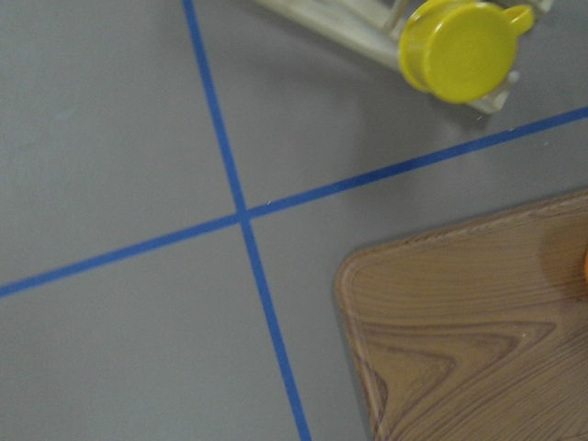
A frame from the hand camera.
Prompt: What's the range from the camera to the point at [93, 243], in cm? Answer in a sentence.
Response: From the viewpoint of this photo, the point at [93, 243] is 39.4cm away.

Prompt: What's the range from the camera to the point at [587, 203], in cm? Answer in a sentence.
Response: The distance between the lens and the point at [587, 203] is 37.8cm.

Prompt: Give me the depth of the point at [40, 25]. Use cm. Answer in a sentence.
Response: The range from the camera to the point at [40, 25] is 39.9cm.

Prompt: Camera-to-point at [424, 328] range, in cm? Answer in a sentence.
Response: The camera depth at the point at [424, 328] is 37.4cm.

